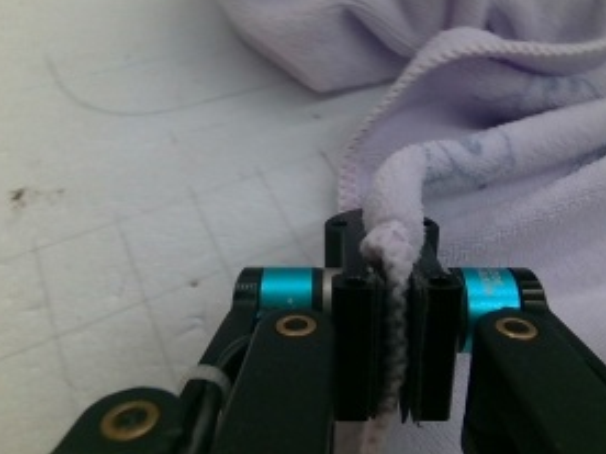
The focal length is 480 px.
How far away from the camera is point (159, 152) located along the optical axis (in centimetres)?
13.8

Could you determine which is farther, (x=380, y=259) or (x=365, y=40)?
(x=365, y=40)

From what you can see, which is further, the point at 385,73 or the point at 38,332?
the point at 385,73

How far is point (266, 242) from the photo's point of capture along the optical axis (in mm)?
125

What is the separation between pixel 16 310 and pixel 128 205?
0.116 ft

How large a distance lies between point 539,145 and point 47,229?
0.127 meters

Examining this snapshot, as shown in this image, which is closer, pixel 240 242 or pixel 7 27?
pixel 240 242

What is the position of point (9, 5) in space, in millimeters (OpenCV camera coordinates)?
(-99, -76, 167)

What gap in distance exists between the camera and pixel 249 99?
0.152m

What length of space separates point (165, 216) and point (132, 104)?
0.043 m

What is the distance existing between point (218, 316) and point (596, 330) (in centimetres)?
8.4

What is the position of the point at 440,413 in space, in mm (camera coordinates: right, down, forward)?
(23, 31, 78)

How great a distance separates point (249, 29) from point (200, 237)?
65mm

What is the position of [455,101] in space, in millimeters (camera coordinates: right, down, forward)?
(45, -37, 137)

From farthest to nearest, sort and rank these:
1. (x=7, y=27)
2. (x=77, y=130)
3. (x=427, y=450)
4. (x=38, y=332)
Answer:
(x=7, y=27)
(x=77, y=130)
(x=38, y=332)
(x=427, y=450)

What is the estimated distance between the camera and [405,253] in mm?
84

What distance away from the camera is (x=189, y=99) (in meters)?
0.150

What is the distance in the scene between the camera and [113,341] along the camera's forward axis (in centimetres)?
10.8

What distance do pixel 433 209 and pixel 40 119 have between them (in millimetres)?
114

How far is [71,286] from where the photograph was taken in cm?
11.4

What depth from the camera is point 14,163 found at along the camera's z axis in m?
0.132

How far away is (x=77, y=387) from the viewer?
10.2 cm

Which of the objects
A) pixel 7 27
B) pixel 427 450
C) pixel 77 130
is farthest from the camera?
pixel 7 27
